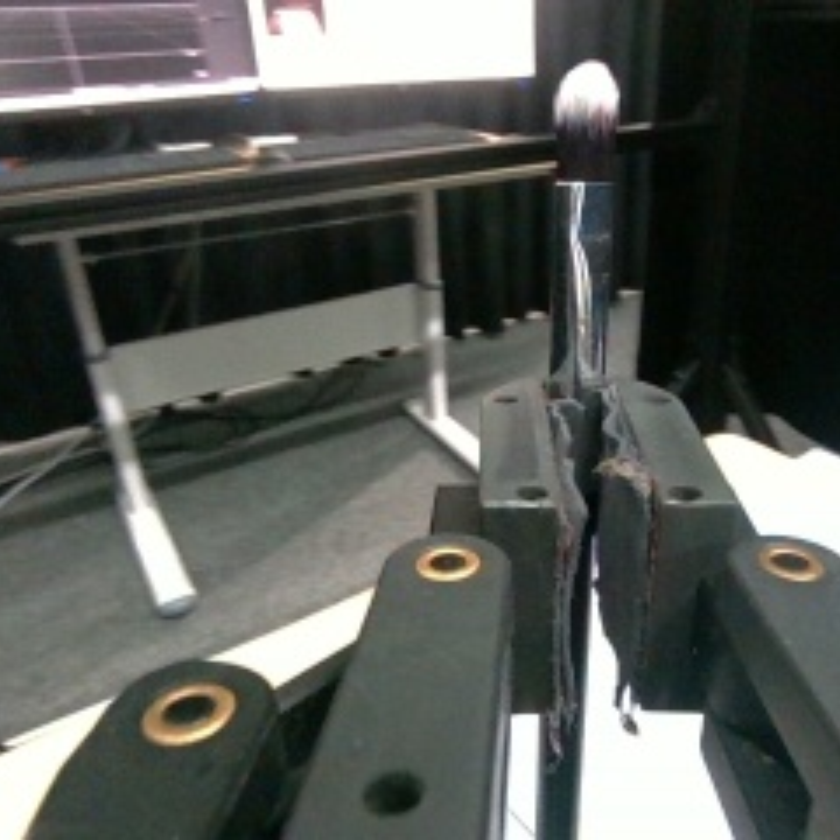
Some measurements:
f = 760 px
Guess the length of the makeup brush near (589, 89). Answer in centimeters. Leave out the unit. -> 4.3
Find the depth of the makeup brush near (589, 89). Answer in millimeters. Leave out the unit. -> 97
